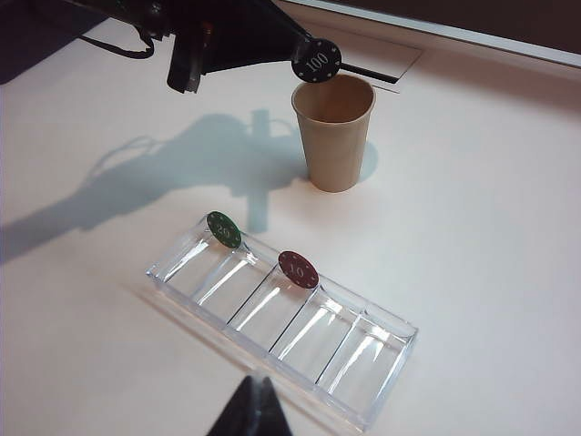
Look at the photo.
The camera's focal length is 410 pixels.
Straight-line distance, the chip near (317,60) to the cup near (334,145): 73 millimetres.
The distance between the camera and the point at (3,27) comes out to 583 millimetres.
The depth gap between the chip near (317,60) and the farther point at (418,69) is 224 millimetres.
The scene depth at the cup near (334,145) is 358 millimetres.
The point at (392,47) and the point at (310,361) differ in depth, and the closer of them is the point at (310,361).
From the lens, the point at (259,19) is about 273 millimetres away.
Along the camera's viewing axis, the point at (300,328) is 324 millimetres out.
